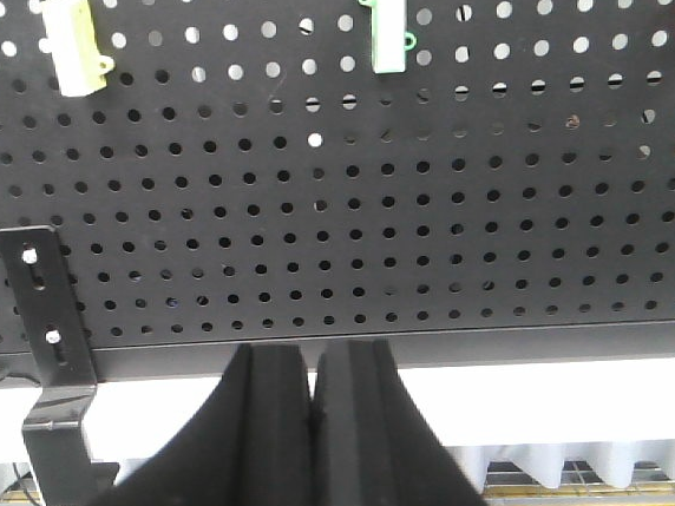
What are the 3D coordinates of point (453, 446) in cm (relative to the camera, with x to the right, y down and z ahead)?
(6.4, 10.7, 33.1)

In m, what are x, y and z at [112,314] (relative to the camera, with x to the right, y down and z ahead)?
(-0.116, 0.032, 0.297)

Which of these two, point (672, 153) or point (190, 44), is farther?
point (672, 153)

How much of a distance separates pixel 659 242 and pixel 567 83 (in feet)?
0.299

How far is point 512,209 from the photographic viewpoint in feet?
0.895

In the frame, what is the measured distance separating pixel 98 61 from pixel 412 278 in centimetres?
17.3

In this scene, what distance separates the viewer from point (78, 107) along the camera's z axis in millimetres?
251

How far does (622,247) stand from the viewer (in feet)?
0.923

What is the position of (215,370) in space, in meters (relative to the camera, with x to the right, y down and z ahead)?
(-0.066, 0.064, 0.314)

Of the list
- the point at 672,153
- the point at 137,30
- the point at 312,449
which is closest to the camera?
the point at 312,449

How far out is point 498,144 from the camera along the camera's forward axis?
260 millimetres

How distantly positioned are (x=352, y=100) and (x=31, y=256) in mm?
172

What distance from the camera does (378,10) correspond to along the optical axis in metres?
0.220

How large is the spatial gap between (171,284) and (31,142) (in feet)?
0.302

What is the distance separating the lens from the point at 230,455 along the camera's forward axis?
0.075 m

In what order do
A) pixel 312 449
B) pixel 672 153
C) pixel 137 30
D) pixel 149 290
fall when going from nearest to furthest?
pixel 312 449 → pixel 137 30 → pixel 672 153 → pixel 149 290

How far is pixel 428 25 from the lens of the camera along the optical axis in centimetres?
23.8

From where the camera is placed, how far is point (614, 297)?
293mm

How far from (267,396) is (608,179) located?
8.93 inches

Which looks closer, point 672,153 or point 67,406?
point 672,153

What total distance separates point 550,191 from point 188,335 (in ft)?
0.629

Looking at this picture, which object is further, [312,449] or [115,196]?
[115,196]

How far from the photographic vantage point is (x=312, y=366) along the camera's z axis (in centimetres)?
31.7
